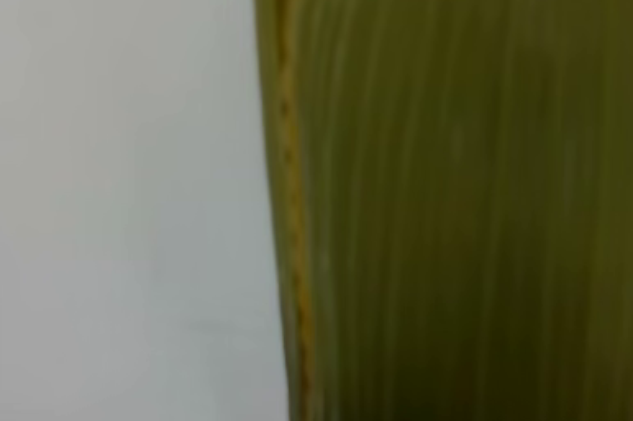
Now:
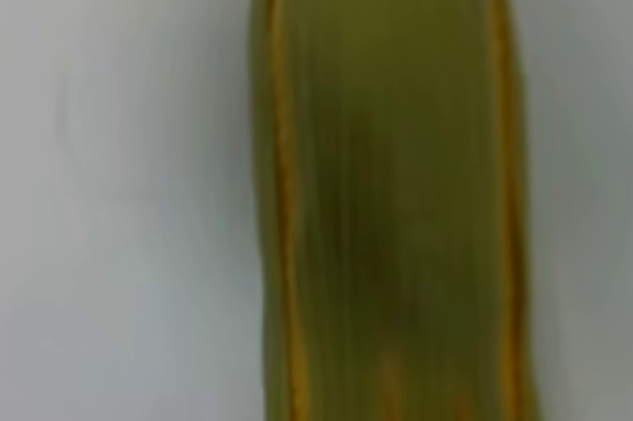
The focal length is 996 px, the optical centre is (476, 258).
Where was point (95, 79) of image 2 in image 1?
[187, 237]
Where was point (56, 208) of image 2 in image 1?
[153, 325]
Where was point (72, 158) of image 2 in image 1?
[167, 290]
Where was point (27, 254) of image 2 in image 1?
[129, 357]
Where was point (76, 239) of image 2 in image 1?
[165, 347]
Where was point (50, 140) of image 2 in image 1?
[152, 278]
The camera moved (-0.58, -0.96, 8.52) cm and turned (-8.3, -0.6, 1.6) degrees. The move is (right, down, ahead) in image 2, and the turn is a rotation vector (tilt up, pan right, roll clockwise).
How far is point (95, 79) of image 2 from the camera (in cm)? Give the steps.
In image 1: (187, 237)
Lens distortion: small
Corrected for the turn = (187, 237) rotated by (8.3, 0.6, -1.6) degrees = (192, 100)
Parallax in x = 192 - 95 = 97 px
Pixels from centre = 192 - 476 = -284 px
Depth = (focal length * move right - pixels from centre * move ahead) / parallax = (996 * (-0.58) - (-284) * 8.52) / 97 = (-577.68 - (-2419.68)) / 97 = 1842 / 97 = 19.0 cm
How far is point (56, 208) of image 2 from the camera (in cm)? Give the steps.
In image 1: (153, 325)
Lens distortion: small
Corrected for the turn = (153, 325) rotated by (8.3, 0.6, -1.6) degrees = (164, 189)
Parallax in x = 164 - 56 = 108 px
Pixels from centre = 164 - 476 = -312 px
Depth = (focal length * move right - pixels from centre * move ahead) / parallax = (996 * (-0.58) - (-312) * 8.52) / 108 = (-577.68 - (-2658.24)) / 108 = 2080.56 / 108 = 19.3 cm
